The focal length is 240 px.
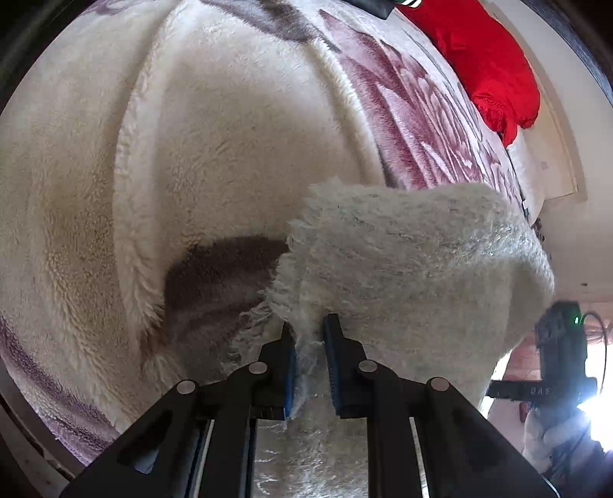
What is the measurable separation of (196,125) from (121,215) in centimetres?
6.8

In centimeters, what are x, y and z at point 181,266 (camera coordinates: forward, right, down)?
(10.6, -6.3, 0.4)

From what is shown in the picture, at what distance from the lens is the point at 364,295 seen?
0.116 m

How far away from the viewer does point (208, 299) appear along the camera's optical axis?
11.2 centimetres

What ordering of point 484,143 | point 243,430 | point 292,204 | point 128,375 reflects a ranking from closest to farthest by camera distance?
1. point 243,430
2. point 128,375
3. point 292,204
4. point 484,143

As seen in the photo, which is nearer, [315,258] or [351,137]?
[315,258]

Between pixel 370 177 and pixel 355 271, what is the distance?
10.1 cm

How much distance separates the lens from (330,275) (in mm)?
117

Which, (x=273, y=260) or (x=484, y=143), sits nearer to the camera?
(x=273, y=260)

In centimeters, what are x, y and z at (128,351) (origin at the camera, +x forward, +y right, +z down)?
(8.5, -8.8, 4.7)

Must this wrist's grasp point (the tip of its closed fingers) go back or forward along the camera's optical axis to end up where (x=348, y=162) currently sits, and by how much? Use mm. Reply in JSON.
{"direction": "forward", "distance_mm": 38}

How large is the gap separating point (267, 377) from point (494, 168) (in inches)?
31.75

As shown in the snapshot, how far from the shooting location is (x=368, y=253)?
0.114 m

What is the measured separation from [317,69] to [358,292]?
193 mm

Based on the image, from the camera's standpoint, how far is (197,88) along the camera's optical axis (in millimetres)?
111

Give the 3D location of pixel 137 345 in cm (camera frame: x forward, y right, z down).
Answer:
(8.8, -8.4, 4.3)

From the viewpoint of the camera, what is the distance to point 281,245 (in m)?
0.136

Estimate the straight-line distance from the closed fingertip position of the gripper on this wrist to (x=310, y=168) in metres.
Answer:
0.097

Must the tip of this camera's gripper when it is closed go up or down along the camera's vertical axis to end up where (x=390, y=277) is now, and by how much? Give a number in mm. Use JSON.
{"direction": "up", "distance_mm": 25}

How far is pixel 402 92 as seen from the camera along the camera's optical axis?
0.240 m

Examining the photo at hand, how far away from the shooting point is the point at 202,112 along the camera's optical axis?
11.3 cm

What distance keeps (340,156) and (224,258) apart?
0.369ft

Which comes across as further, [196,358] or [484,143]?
[484,143]

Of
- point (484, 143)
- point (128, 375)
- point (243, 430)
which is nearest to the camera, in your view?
point (243, 430)

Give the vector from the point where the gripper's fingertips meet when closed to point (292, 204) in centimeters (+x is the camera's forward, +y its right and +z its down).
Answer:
(1.1, -0.8, -6.8)

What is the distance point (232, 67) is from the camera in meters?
0.124

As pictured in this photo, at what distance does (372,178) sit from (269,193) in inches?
3.69
